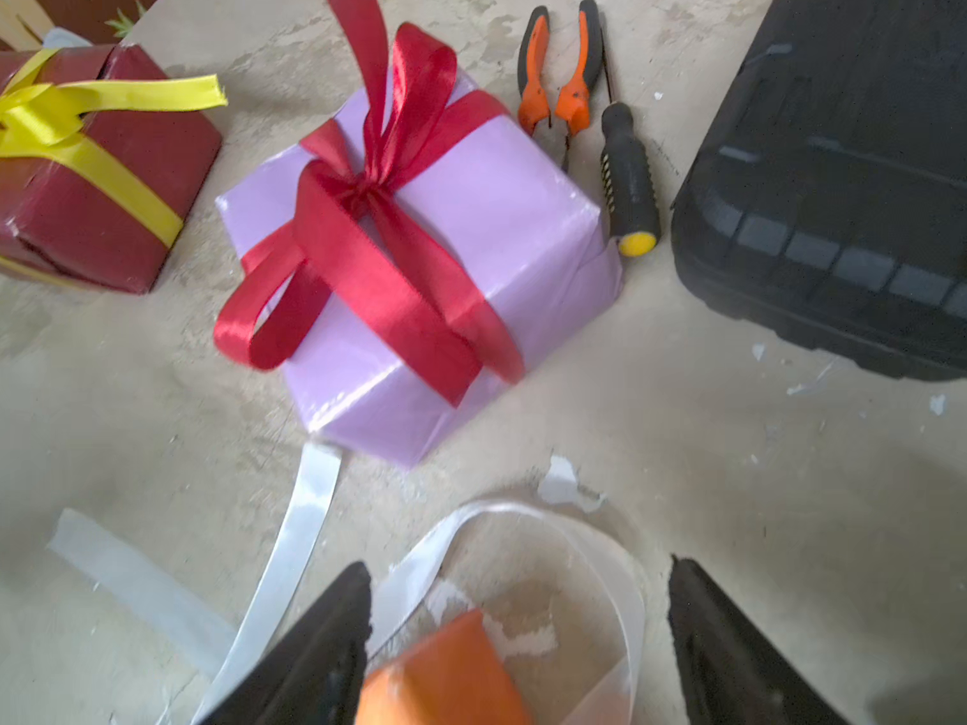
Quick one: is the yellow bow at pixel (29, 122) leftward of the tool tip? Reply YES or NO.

YES

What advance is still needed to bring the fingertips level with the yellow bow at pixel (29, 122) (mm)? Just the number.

192

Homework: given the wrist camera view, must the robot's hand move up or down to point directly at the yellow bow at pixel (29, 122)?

up

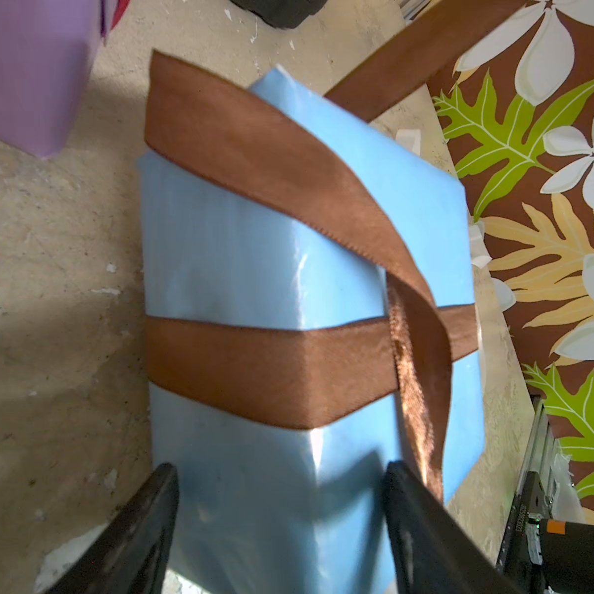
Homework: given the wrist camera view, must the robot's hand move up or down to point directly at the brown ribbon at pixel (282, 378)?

up

